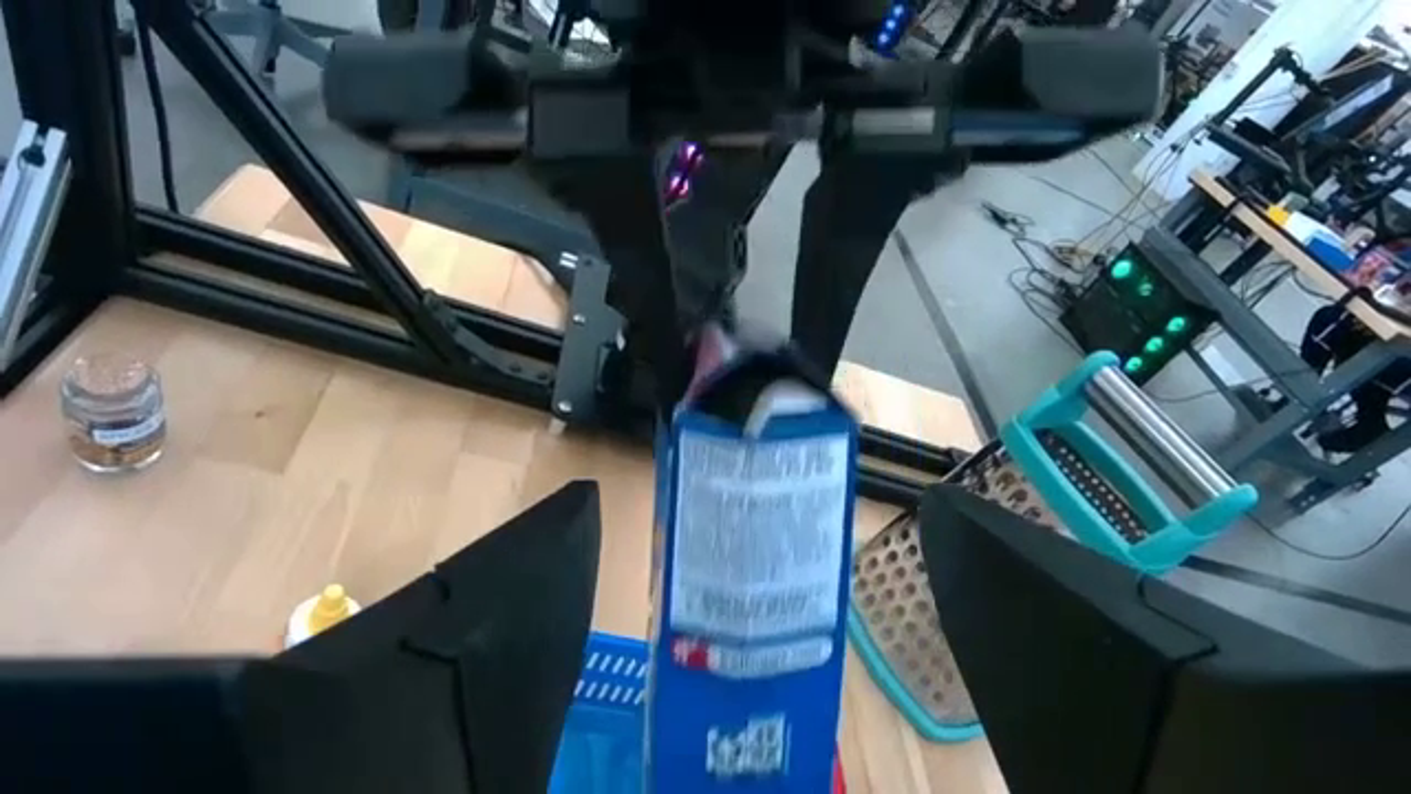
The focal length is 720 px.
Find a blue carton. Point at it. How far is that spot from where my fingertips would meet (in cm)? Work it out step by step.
Where the fingertips would meet: at (772, 515), depth ≈ 10.9 cm
Blue carton: at (757, 444), depth ≈ 13.9 cm
Forward = object depth - fingertip depth = 13.9 - 10.9 = 3.0 cm
Right of the fingertips ≈ 0.0 cm
Down from the fingertips ≈ -0.9 cm
Straight-line distance = √(forward² + right² + down²) = √(3.0² + 0.0² + (-0.9)²) = 3.1 cm
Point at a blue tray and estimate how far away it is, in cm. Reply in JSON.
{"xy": [600, 746], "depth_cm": 38.5}
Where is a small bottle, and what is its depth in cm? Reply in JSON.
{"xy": [320, 605], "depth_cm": 27.4}
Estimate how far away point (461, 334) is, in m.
0.513
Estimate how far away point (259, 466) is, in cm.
42.0
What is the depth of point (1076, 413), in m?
0.433
